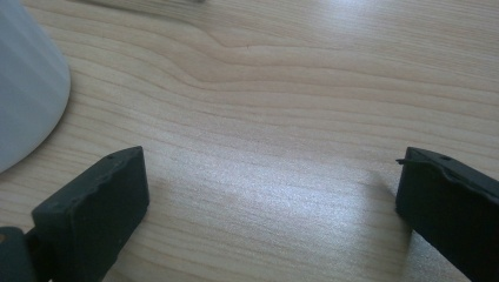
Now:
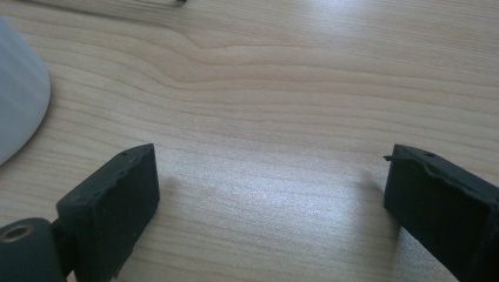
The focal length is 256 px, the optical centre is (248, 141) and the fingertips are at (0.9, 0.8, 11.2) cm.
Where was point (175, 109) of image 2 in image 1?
[197, 110]
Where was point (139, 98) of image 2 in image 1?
[159, 96]
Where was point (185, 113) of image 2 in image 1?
[207, 114]
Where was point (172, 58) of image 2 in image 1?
[193, 55]
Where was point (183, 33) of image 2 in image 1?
[205, 30]
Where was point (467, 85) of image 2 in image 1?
out of view
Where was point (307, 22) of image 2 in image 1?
[334, 23]
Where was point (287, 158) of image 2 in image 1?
[313, 166]
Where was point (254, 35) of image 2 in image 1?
[279, 35]
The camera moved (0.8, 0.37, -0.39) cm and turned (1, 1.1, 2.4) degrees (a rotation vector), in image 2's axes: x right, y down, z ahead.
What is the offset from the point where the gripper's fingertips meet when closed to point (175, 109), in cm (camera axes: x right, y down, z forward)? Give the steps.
Match in image 1: (197, 110)
Lens distortion: small
With the camera's turn undone = (197, 110) rotated by (-1, -1.1, -2.4) degrees = (191, 117)
Parallax in x = 191 − 175 = 16 px
Pixels from centre = 191 − 248 = -57 px
Depth = (focal length × move right − pixels from centre × move ahead) ÷ parallax = (256 × 0.8 − (-57) × (-0.39)) ÷ 16 = (204.8 − 22.23) ÷ 16 = 182.57 ÷ 16 = 11.4 cm
Right of the camera = (x − centre x) × depth ÷ focal length = (175 − 248) × 11.4 ÷ 256 = -3.3 cm
Down from the camera = (y − centre y) × depth ÷ focal length = (109 − 141) × 11.4 ÷ 256 = -1.4 cm
Offset = (right, down, depth) − fingertips = (-3.3, -1.4, 11.4) − (0.9, 0.8, 11.2) = (-4.2, -2.2, 0.2) cm
Between the fingers? no
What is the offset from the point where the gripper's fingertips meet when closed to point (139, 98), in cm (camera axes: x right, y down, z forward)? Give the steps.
Match in image 1: (159, 96)
Lens distortion: small
With the camera's turn undone = (159, 96) rotated by (-1, -1.1, -2.4) degrees = (152, 104)
Parallax in x = 152 − 139 = 13 px
Pixels from centre = 152 − 248 = -96 px
Depth = (focal length × move right − pixels from centre × move ahead) ÷ parallax = (256 × 0.8 − (-96) × (-0.39)) ÷ 13 = (204.8 − 37.44) ÷ 13 = 167.36 ÷ 13 = 12.9 cm
Right of the camera = (x − centre x) × depth ÷ focal length = (139 − 248) × 12.9 ÷ 256 = -5.5 cm
Down from the camera = (y − centre y) × depth ÷ focal length = (98 − 141) × 12.9 ÷ 256 = -2.2 cm
Offset = (right, down, depth) − fingertips = (-5.5, -2.2, 12.9) − (0.9, 0.8, 11.2) = (-6.4, -3.0, 1.7) cm
Between the fingers? no
